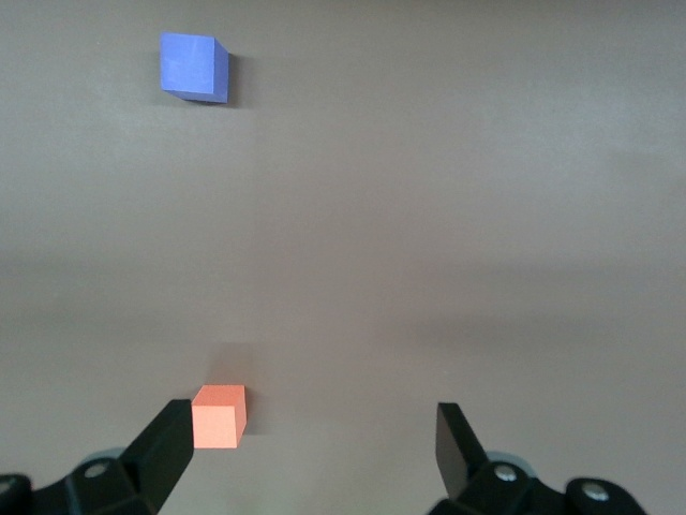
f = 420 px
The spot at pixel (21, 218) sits 54.6cm from the camera.
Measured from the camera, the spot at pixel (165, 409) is 14.7cm away.
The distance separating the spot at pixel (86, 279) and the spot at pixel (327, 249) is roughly 33.4cm.
